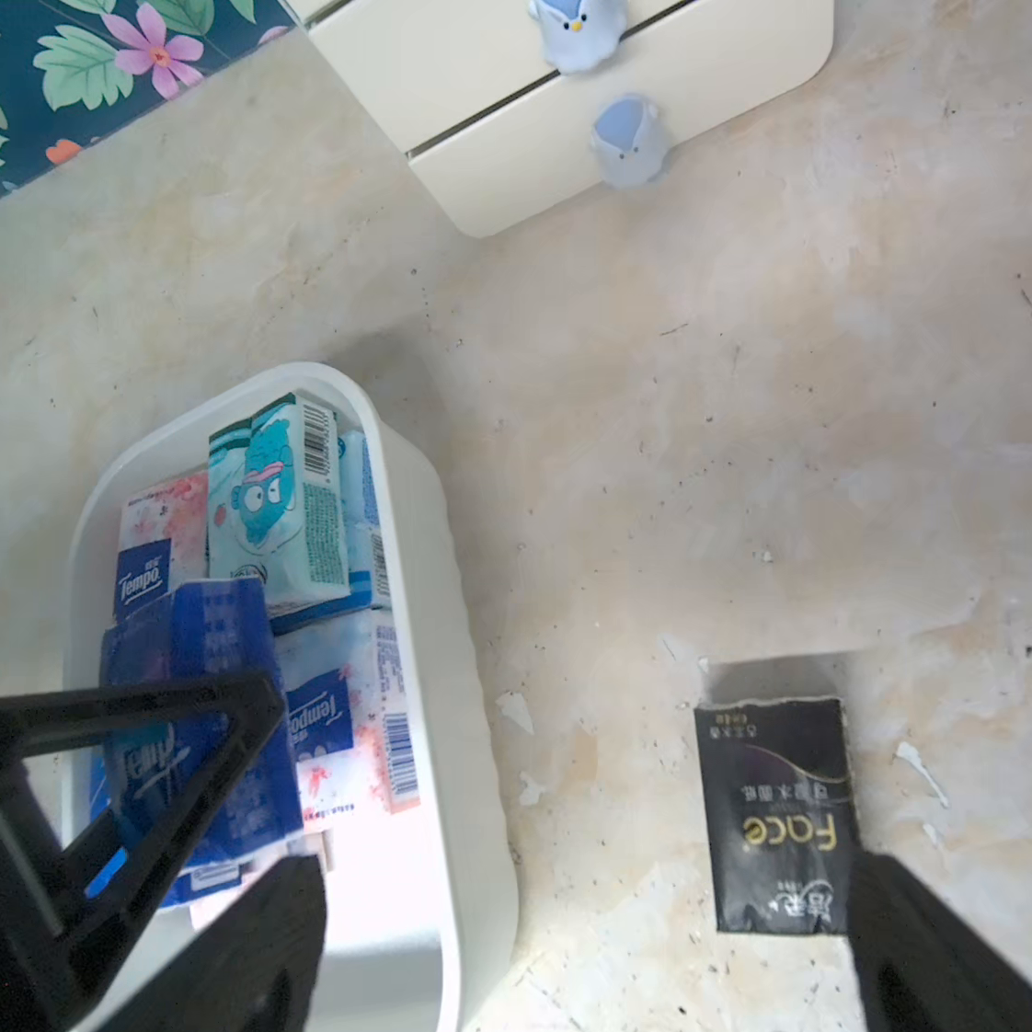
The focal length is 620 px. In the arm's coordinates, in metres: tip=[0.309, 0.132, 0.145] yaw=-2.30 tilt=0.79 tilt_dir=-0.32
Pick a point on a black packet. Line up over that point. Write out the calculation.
Black packet: pixel (774, 772)
Spot straight below the gripper: (695, 799)
Gap right in the picture ≈ 0.025 m
Gap up in the picture ≈ 0.010 m
Picture right, in the arm's axes = (cos(yaw), sin(yaw)) = (cos(-2.30), sin(-2.30)) = (-0.666, -0.746)
Picture up, in the arm's axes = (-sin(yaw), cos(yaw)) = (0.746, -0.666)
Move = gap right · picture right + gap up · picture up = 0.025 · (-0.666, -0.746) + 0.010 · (0.746, -0.666) = (-0.009, -0.025) m
New position = tip + move = (0.309, 0.132) + (-0.009, -0.025) = (0.300, 0.107) m
Length of the move = √((-0.009)² + (-0.025)²) = 0.027 m
Lined up to begin with (within 0.02 m)? 0.027 ≥ 0.02, so no
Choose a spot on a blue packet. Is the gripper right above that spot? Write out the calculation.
Blue packet: pixel (217, 623)
Spot straight below the gripper: (695, 799)
Gap right in the picture ≈ -0.143 m
Gap up in the picture ≈ 0.051 m
Picture right, in the arm's axes = (cos(yaw), sin(yaw)) = (cos(-2.30), sin(-2.30)) = (-0.666, -0.746)
Picture up, in the arm's axes = (-sin(yaw), cos(yaw)) = (0.746, -0.666)
Move = gap right · picture right + gap up · picture up = -0.143 · (-0.666, -0.746) + 0.051 · (0.746, -0.666) = (0.133, 0.073) m
New position = tip + move = (0.309, 0.132) + (0.133, 0.073) = (0.442, 0.205) m
Length of the move = √(0.133² + 0.073²) = 0.152 m
Lined up (within 0.02 m)? 0.152 ≥ 0.02, so no
